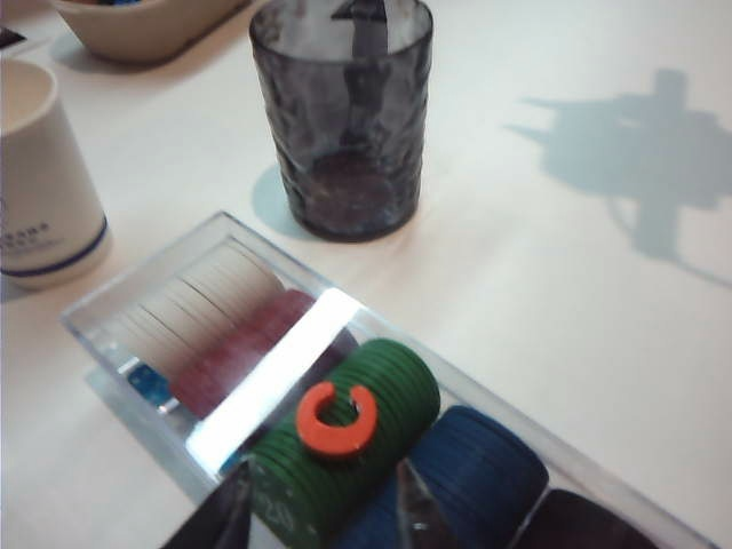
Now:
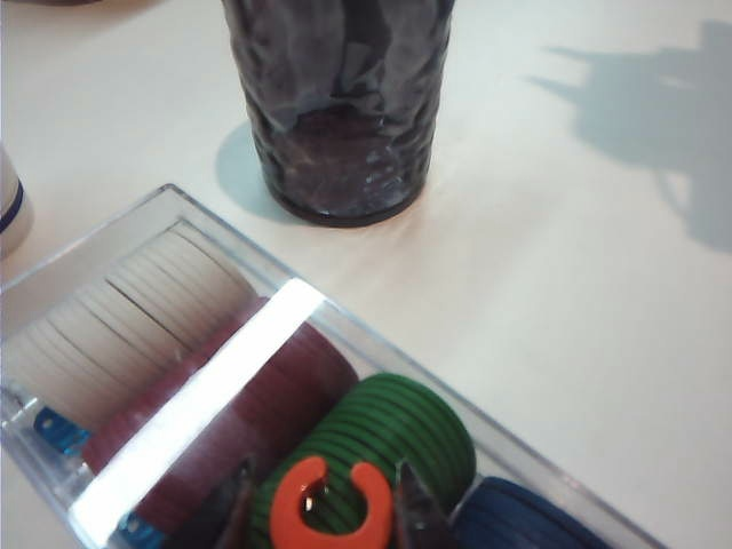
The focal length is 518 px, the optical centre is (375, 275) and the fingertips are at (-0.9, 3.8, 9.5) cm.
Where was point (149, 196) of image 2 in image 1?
[207, 220]
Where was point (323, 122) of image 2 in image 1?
[334, 164]
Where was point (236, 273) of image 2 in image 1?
[270, 273]
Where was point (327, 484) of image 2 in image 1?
[334, 401]
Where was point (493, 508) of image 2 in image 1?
[457, 426]
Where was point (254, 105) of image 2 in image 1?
[282, 153]
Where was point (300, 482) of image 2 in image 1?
[316, 397]
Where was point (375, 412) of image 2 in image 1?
[367, 361]
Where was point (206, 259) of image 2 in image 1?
[249, 263]
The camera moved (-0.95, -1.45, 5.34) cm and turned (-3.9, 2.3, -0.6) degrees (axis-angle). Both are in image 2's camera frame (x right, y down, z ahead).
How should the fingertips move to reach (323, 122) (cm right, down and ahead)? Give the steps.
Match in image 1: (334, 164)
Lens distortion: small, but there's too little parallax to triangulate reliably
Estimated depth ≈ 17.0 cm
Right of the camera = (x - centre x) * depth / focal length = (323 - 375) * 17.0 / 518 = -1.7 cm
Down from the camera = (y - centre y) * depth / focal length = (122 - 275) * 17.0 / 518 = -5.0 cm
From the fingertips = (right, down, depth) - fingertips = (-1.7, -5.0, 17.0) - (-0.9, 3.8, 9.5) = (-0.8, -8.8, 7.5) cm
Between the fingers? no
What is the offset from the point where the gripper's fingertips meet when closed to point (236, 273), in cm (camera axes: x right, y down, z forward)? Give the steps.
Match in image 1: (270, 273)
Lens distortion: small
Without the rotation = (270, 273) rotated by (3.9, -2.3, 0.6) degrees = (248, 236)
Shift in y = 236 - 273 = -37 px
Pixels from centre = 236 - 275 = -39 px
Depth = (focal length * move down - pixels from centre * move ahead) / shift = (518 * (-1.45) - (-39) * 5.34) / (-37) = (-751.1 - (-208.26)) / (-37) = -542.84 / (-37) = 14.7 cm
Right of the camera = (x - centre x) * depth / focal length = (236 - 375) * 14.7 / 518 = -3.9 cm
Down from the camera = (y - centre y) * depth / focal length = (273 - 275) * 14.7 / 518 = -0.1 cm
From the fingertips = (right, down, depth) - fingertips = (-3.9, -0.1, 14.7) - (-0.9, 3.8, 9.5) = (-3.0, -3.9, 5.2) cm
Between the fingers? no
